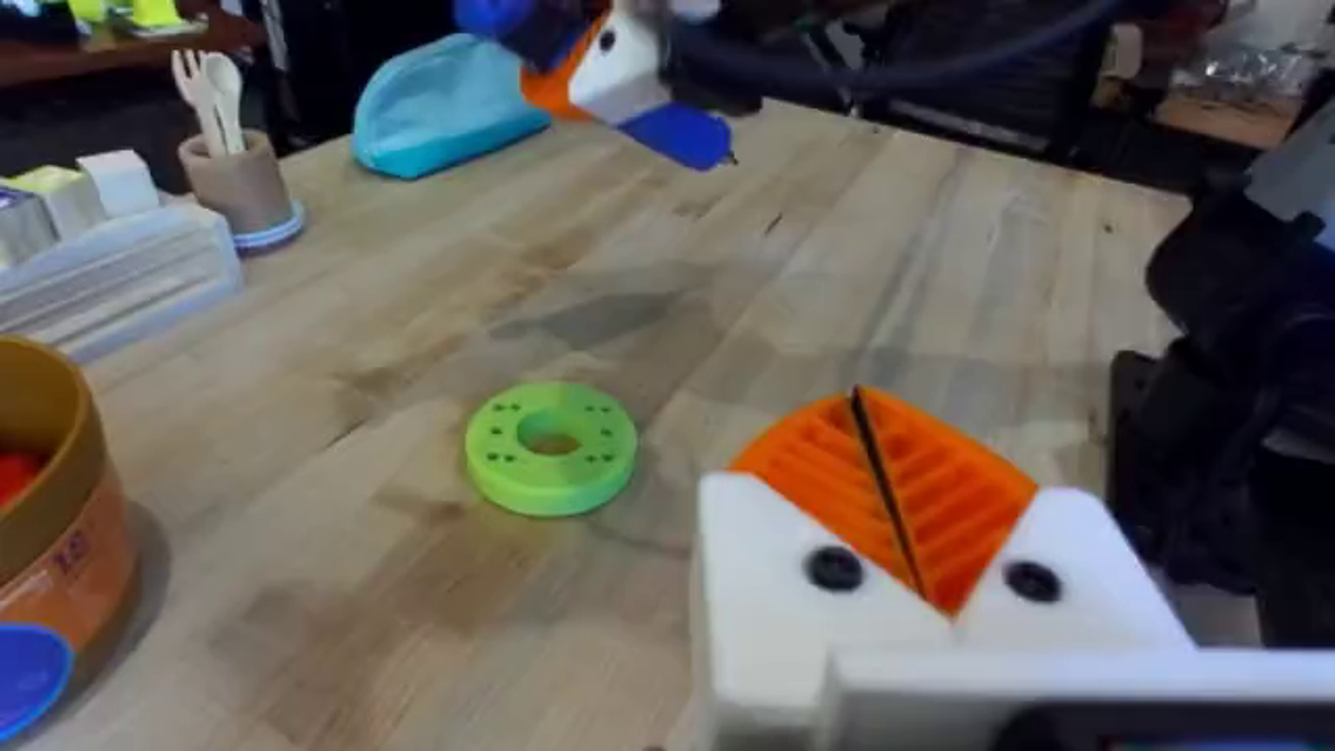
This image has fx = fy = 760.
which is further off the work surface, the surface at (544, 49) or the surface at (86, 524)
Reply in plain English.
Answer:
The surface at (544, 49) is higher.
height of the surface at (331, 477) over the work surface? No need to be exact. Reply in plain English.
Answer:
Its height is 0 centimetres.
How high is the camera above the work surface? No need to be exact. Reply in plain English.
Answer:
It's 28 centimetres up.
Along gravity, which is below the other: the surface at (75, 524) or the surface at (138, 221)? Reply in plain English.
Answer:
The surface at (138, 221) is lower.
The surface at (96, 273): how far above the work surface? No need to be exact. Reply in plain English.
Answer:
Its height is 4 centimetres.
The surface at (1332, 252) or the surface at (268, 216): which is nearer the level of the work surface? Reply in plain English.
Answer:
The surface at (268, 216) is lower.
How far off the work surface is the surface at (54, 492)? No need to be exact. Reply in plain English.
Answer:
Its height is 9 centimetres.
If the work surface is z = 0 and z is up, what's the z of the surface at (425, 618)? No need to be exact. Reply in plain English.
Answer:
Its height is 0 centimetres.
